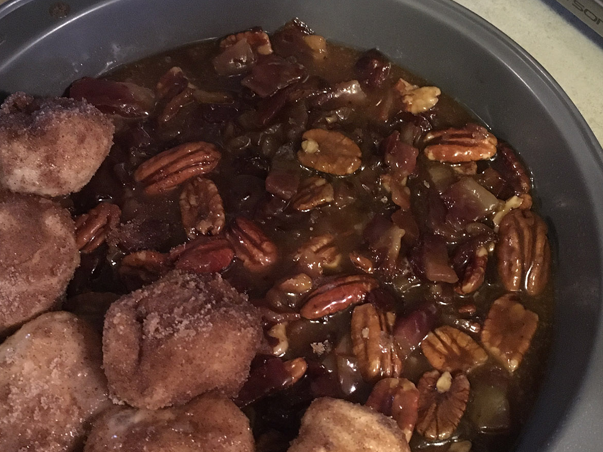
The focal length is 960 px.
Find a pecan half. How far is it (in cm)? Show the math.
Location: (176, 166)
Opposite edges: (137, 181), (218, 150)
Size in pixels = √((218 - 137)² + (181 - 150)²) = 87 px
Real size ≈ 3.1 cm
Depth = focal length × real size / size in pixels = 960 × 3.1 / 87 = 34.2 cm
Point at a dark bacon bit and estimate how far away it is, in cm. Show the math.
Location: (114, 96)
Opposite edges: (70, 86), (153, 105)
Size in pixels = √((153 - 70)² + (105 - 86)²) = 85 px
Real size ≈ 3.1 cm
Depth = focal length × real size / size in pixels = 960 × 3.1 / 85 = 35.0 cm
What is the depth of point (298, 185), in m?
0.348
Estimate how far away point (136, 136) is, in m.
0.351
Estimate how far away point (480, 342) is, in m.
0.337
